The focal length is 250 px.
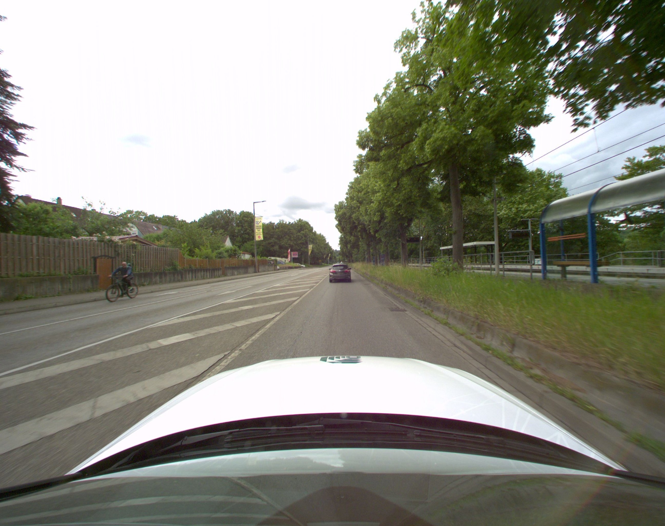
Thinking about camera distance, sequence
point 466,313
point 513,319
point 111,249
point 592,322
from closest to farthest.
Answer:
point 592,322 < point 513,319 < point 466,313 < point 111,249

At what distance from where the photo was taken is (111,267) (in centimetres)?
1500

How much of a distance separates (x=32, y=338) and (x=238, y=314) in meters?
4.13

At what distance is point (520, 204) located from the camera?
93.4 feet

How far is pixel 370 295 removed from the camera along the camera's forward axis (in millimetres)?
11579

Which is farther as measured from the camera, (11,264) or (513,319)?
(11,264)

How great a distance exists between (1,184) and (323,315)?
603 inches

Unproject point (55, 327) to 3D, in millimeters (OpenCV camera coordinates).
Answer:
(-7244, 1668, 6406)

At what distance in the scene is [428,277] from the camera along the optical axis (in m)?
8.44

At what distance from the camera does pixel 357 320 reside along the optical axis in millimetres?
6545

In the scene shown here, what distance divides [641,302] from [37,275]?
1943 cm

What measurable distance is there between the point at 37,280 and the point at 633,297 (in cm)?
1910

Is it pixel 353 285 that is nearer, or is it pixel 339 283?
pixel 353 285

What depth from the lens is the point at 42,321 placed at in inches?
277

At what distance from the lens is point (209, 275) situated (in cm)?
2577

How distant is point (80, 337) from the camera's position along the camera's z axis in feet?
17.4

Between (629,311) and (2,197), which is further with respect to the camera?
(2,197)

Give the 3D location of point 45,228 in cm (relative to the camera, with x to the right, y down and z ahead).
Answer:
(-2363, -261, 2015)

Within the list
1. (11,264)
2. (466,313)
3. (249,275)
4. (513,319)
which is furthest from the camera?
(249,275)

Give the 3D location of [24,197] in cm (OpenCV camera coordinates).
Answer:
(-1349, -273, 1075)

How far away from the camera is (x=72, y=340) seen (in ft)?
17.0

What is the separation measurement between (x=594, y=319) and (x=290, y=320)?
19.0 feet

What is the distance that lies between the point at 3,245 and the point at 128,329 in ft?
33.5
